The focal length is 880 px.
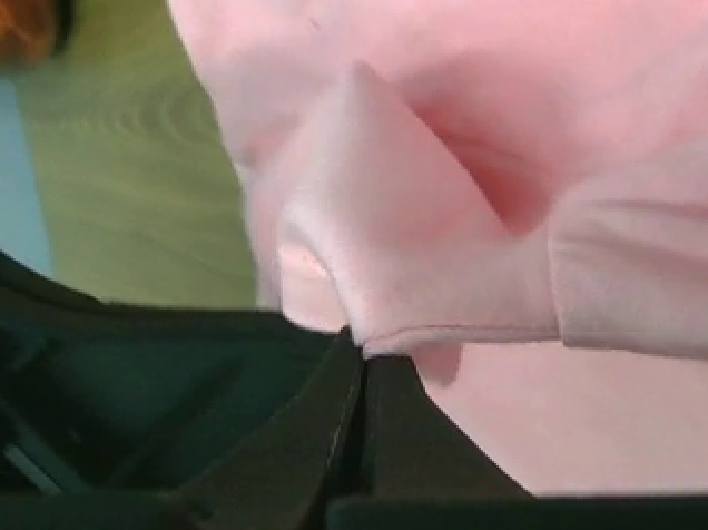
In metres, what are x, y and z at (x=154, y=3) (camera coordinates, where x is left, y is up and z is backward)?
(0.078, 0.104, -0.348)

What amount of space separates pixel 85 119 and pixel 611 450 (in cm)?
34.2

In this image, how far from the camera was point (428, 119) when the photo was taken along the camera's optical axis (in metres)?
0.216

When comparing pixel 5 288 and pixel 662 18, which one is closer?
pixel 662 18

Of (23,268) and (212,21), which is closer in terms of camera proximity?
(23,268)

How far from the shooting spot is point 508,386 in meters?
0.221

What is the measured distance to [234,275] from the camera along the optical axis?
0.347 metres

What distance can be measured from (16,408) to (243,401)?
5.5 centimetres

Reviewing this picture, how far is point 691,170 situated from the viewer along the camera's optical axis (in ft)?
0.495

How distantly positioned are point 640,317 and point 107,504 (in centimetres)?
11.8

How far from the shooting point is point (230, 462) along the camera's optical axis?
0.092 meters

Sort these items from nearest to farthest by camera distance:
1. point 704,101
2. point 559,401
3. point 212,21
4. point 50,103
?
point 704,101 < point 559,401 < point 212,21 < point 50,103

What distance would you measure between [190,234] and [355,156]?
0.727 ft

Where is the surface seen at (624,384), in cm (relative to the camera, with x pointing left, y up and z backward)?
(-5.9, -2.6, -18.9)

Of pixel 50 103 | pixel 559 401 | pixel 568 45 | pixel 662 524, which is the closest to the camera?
pixel 662 524

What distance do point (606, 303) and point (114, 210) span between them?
13.82 inches

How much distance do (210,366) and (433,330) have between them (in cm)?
10.1

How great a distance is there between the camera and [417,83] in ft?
0.706

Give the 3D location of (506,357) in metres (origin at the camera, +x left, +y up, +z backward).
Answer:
(-0.038, -0.023, -0.220)

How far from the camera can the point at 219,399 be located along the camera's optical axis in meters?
0.231

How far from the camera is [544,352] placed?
8.16 inches

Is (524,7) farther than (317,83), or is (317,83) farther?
(317,83)

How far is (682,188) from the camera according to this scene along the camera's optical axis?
152 millimetres
